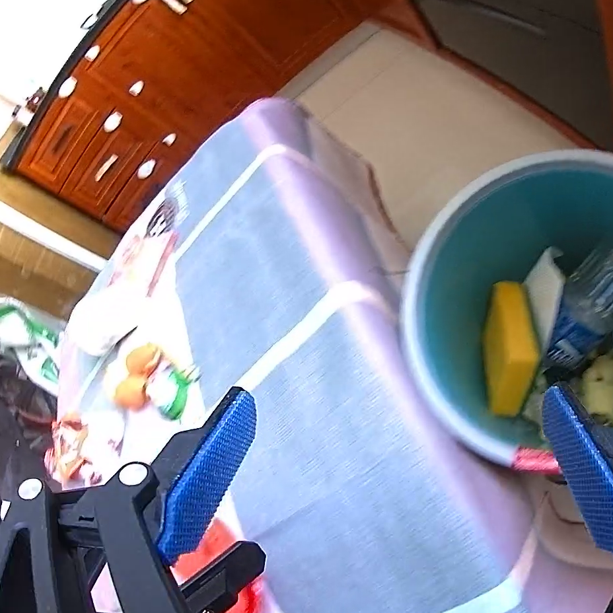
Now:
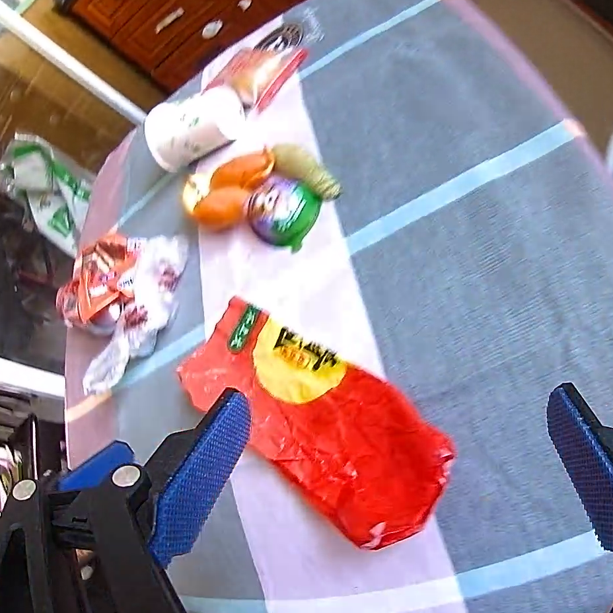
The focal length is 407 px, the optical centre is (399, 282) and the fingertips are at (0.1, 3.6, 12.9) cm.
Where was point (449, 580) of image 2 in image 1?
out of view
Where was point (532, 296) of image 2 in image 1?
[312, 458]
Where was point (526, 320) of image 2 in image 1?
[310, 477]
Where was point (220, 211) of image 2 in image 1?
[128, 399]
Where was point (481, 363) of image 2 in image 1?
[285, 511]
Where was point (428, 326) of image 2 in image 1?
[251, 484]
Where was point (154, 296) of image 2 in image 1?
[106, 459]
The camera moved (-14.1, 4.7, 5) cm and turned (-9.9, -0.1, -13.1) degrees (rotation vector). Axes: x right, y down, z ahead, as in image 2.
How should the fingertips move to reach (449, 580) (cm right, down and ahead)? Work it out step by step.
Match in image 1: out of view, so can't triangulate
Depth by eye ≈ 16.4 cm
Right of the camera ≈ 2.5 cm
Down from the camera ≈ 15.0 cm
From the fingertips = (right, down, depth) - fingertips = (2.5, 15.0, 16.4) - (0.1, 3.6, 12.9) = (2.4, 11.4, 3.5) cm
Is that point where the fingertips would close? no
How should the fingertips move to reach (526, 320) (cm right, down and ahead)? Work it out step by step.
Match in image 1: (310, 477)
Lens distortion: too large to triangulate
Depth by eye ≈ 19.5 cm
Right of the camera ≈ 6.3 cm
Down from the camera ≈ 1.9 cm
From the fingertips = (right, down, depth) - fingertips = (6.3, 1.9, 19.5) - (0.1, 3.6, 12.9) = (6.2, -1.7, 6.6) cm
Is that point where the fingertips would close? no
